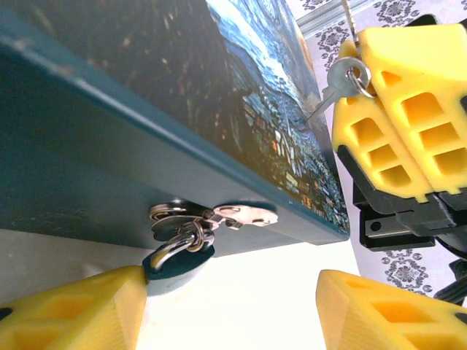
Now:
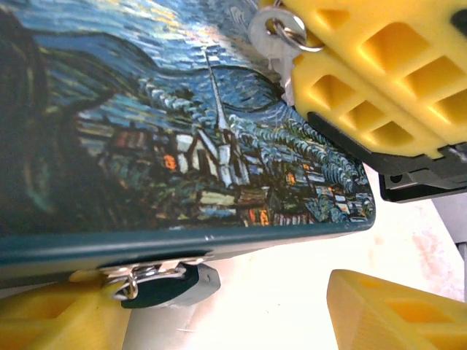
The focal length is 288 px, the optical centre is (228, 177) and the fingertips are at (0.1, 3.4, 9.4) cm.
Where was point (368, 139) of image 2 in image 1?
[377, 177]
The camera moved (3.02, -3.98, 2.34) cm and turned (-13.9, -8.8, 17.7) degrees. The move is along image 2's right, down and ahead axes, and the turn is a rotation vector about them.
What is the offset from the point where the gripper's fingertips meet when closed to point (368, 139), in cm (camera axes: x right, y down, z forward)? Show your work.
In image 1: (377, 177)
Lens distortion: small
Without the rotation = (377, 177) rotated by (13.9, 8.8, -17.7) degrees = (428, 42)
Shift in y = 42 - 139 = -97 px
Pixels from centre = 42 - 177 = -135 px
Depth = (focal length * move down - pixels from centre * move ahead) / shift = (288 * (-3.98) - (-135) * 2.34) / (-97) = (-1146.24 - (-315.9)) / (-97) = -830.34 / (-97) = 8.6 cm
Right of the camera = (x - centre x) * depth / focal length = (368 - 228) * 8.6 / 288 = 4.2 cm
Down from the camera = (y - centre y) * depth / focal length = (139 - 177) * 8.6 / 288 = -1.1 cm
From the fingertips = (right, down, depth) - fingertips = (4.2, -1.1, 8.6) - (0.1, 3.4, 9.4) = (4.1, -4.5, -0.8) cm
Between the fingers? no
